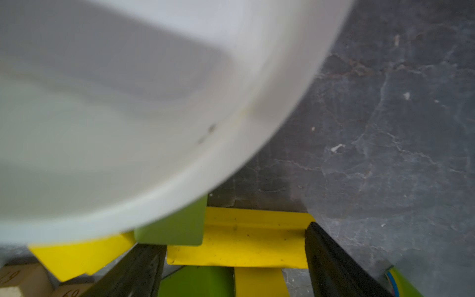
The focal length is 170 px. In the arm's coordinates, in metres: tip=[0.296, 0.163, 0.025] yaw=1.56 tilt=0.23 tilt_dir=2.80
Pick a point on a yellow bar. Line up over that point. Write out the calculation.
Yellow bar: pixel (248, 238)
Going straight down, the gripper lands at: (234, 238)
Gap right in the picture ≈ 0.008 m
Gap up in the picture ≈ -0.001 m
Picture right, in the arm's axes = (cos(yaw), sin(yaw)) = (cos(1.56), sin(1.56)) = (0.011, 1.000)
Picture up, in the arm's axes = (-sin(yaw), cos(yaw)) = (-1.000, 0.011)
Move = gap right × picture right + gap up × picture up = 0.008 × (0.011, 1.000) + (-0.001) × (-1.000, 0.011) = (0.001, 0.008) m
Goal = tip + move = (0.296, 0.163) + (0.001, 0.008) = (0.297, 0.171) m
Distance to move = √(0.001² + 0.008²) = 0.008 m
Already lined up (within 0.02 m)? 0.008 < 0.02, so yes
